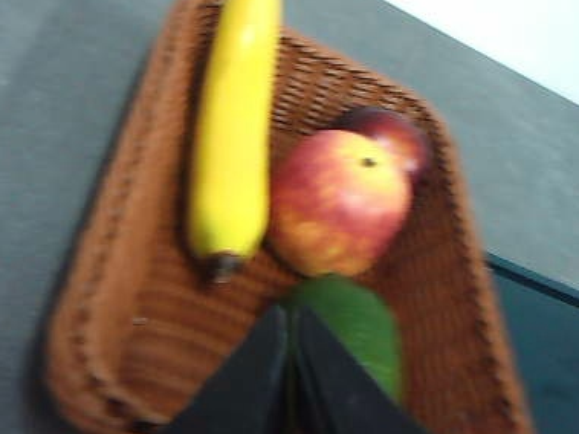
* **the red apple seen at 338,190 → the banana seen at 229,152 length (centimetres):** 5.6
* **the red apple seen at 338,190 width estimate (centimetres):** 7.6
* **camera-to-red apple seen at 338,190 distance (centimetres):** 32.5
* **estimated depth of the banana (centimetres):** 33.4
